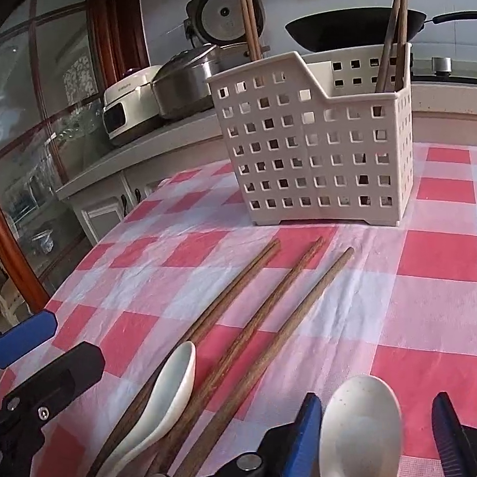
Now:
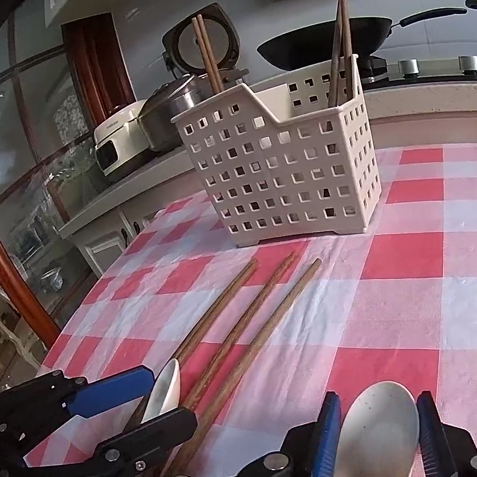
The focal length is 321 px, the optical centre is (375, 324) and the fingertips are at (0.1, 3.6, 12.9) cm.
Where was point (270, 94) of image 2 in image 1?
[315, 69]
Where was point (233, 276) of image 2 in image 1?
[252, 255]
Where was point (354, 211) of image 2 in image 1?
[391, 203]
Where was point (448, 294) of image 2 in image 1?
out of view
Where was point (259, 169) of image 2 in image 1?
[295, 145]
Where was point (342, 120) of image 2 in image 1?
[396, 107]
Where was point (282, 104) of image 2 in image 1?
[325, 81]
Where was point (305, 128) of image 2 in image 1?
[354, 109]
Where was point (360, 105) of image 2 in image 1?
[408, 95]
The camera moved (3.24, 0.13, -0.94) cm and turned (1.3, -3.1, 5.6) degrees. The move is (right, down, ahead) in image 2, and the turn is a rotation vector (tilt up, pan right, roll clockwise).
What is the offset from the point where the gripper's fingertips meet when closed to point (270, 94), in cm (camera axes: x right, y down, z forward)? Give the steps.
Match in image 1: (315, 69)
Lens distortion: too large to triangulate
Depth by eye ≈ 20.6 cm
Right of the camera ≈ -8.8 cm
Down from the camera ≈ -19.3 cm
Offset = (right, down, depth) − fingertips = (-8.8, -19.3, 20.6) − (0.1, 3.6, 12.9) = (-8.9, -22.9, 7.7) cm
Would closing now pinch that exact spot? no
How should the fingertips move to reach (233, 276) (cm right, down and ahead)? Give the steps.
Match in image 1: (252, 255)
Lens distortion: too large to triangulate
Depth by eye ≈ 25.7 cm
Right of the camera ≈ -12.4 cm
Down from the camera ≈ -4.2 cm
Offset = (right, down, depth) − fingertips = (-12.4, -4.2, 25.7) − (0.1, 3.6, 12.9) = (-12.5, -7.8, 12.8) cm
Would closing now pinch that exact spot? no
